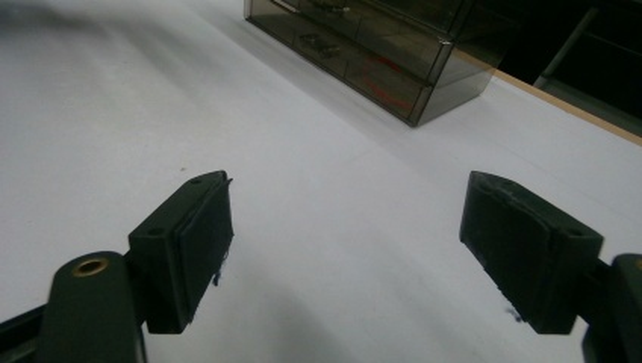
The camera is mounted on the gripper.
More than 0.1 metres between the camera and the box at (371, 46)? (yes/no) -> yes
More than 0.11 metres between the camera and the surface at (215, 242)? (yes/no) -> no
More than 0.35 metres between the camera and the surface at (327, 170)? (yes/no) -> no
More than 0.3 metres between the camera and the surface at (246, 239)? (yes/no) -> no
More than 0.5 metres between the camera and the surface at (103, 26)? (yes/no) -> no
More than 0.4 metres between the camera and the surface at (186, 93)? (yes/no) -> no
